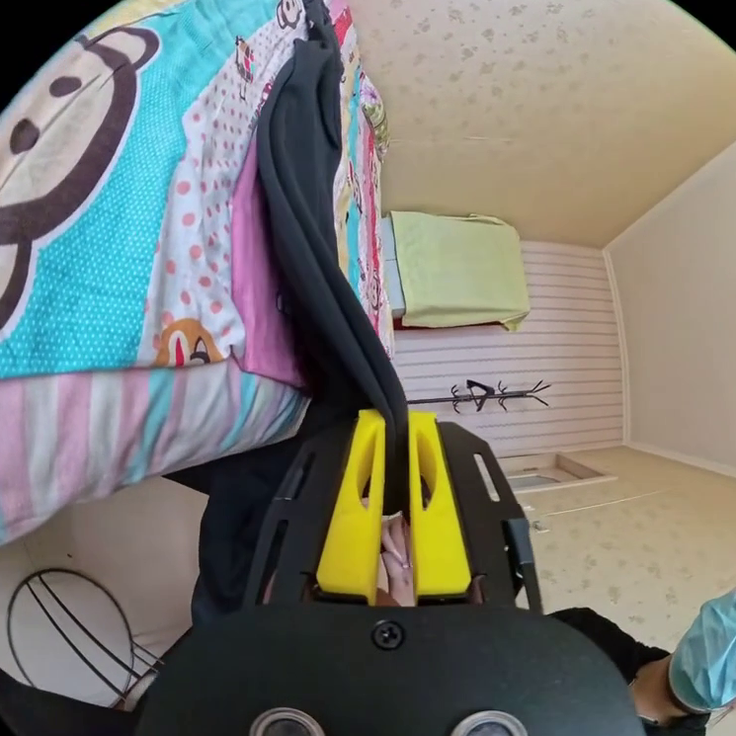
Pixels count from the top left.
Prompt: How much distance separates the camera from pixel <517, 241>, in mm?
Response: 2288 millimetres from the camera.

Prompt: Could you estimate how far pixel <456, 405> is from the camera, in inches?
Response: That's 95.7 inches.

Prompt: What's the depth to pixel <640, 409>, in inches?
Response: Pixel <640, 409> sits about 80.2 inches away.

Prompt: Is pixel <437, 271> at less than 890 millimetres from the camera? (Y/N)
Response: N

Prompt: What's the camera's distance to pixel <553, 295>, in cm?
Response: It's roughly 249.2 centimetres from the lens.

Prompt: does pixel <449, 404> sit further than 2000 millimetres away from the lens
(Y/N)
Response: Y

